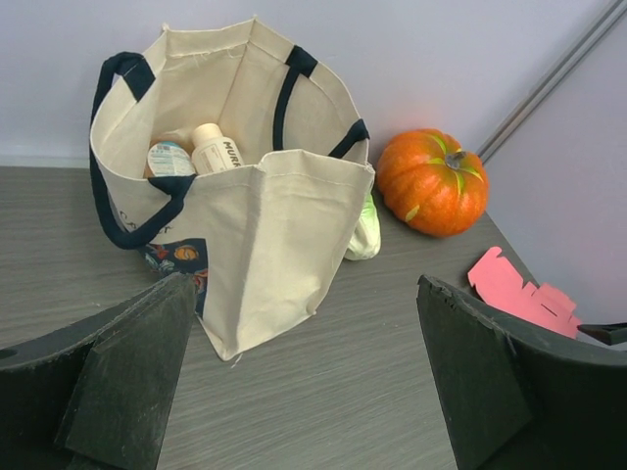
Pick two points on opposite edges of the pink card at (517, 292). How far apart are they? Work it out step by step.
Physical size ≈ 23.5 cm
Opposite edges: (476, 264), (575, 333)
Size in the image = √((575 - 476)² + (333 - 264)²) = 121 px
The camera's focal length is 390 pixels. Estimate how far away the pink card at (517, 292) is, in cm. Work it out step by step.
Depth = focal length × physical size / size in the image = 390 × 23.5 / 121 = 75.7 cm
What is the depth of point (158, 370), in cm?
11.3
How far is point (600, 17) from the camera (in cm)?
70.9
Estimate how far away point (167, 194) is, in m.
0.30
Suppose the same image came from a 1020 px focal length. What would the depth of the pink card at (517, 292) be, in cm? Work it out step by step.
Depth = focal length × physical size / size in the image = 1020 × 23.5 / 121 = 198.1 cm
